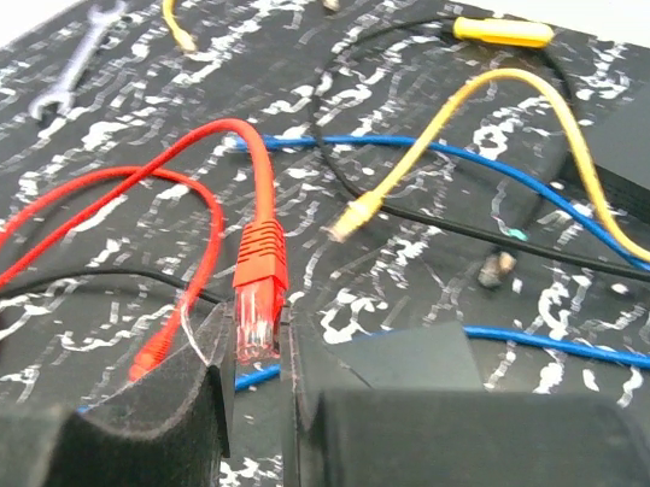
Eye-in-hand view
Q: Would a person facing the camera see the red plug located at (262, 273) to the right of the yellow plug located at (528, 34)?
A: Yes.
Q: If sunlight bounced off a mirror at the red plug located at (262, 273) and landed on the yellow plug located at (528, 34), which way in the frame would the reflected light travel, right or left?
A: Right.
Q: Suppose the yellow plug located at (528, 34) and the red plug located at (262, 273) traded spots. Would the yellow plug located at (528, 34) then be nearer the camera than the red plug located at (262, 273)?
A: Yes.
